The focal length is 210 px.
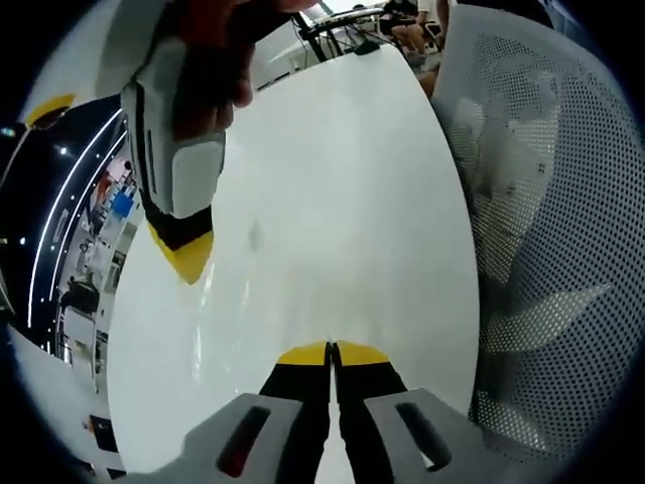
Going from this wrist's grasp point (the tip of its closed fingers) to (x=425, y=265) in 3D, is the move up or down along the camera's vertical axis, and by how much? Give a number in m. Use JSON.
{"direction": "up", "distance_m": 0.032}

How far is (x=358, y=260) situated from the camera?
0.620 ft

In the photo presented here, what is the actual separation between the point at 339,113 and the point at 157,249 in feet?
1.822

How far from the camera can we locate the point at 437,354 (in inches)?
4.93

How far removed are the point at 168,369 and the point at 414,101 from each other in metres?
0.595

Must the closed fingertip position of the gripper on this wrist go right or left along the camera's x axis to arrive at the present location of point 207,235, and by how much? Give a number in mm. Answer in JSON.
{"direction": "left", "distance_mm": 56}

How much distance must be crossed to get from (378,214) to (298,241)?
0.088 m

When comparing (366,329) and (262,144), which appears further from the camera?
(262,144)

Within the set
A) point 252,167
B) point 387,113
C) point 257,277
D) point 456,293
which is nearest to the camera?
point 456,293

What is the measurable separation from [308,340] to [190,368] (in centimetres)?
20.4

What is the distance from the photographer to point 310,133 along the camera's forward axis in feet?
1.072

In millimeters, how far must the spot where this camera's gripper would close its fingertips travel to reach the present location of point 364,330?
50

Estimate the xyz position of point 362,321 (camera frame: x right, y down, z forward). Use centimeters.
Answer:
(2.8, 6.3, 16.3)

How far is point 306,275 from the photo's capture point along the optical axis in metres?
0.205

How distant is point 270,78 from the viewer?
12.260 feet

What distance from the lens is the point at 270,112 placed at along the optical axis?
1.588ft

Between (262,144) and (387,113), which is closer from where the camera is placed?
(387,113)

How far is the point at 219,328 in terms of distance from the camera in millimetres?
225

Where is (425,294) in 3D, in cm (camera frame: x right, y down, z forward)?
(7.6, 4.0, 15.0)

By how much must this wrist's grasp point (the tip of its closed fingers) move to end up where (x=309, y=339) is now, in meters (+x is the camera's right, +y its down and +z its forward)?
(-0.013, 0.034, 0.050)

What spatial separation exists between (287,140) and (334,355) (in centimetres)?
35.7

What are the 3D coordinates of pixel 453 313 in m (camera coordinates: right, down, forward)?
(0.094, 0.053, 0.134)

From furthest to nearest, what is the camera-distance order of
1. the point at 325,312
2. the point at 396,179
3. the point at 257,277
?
1. the point at 257,277
2. the point at 396,179
3. the point at 325,312

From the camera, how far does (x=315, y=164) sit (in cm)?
27.8

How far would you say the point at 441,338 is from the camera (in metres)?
0.129

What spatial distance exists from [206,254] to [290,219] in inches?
6.16
